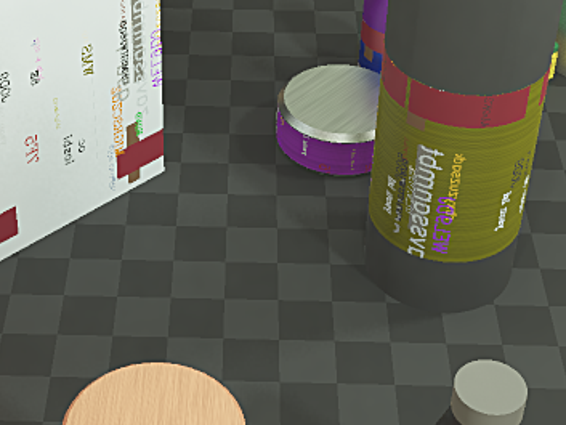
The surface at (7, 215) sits 31 inches from the camera.
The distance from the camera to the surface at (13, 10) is 28 inches.
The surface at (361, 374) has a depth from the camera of 29 inches.
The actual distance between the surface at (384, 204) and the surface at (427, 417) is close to 5 inches.
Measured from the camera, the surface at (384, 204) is 30 inches away.
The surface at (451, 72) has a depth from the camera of 26 inches.
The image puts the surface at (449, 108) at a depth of 27 inches.
